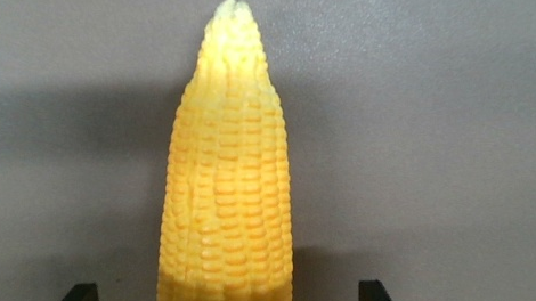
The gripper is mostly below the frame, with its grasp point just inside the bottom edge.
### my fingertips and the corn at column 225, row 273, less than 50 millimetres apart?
Yes

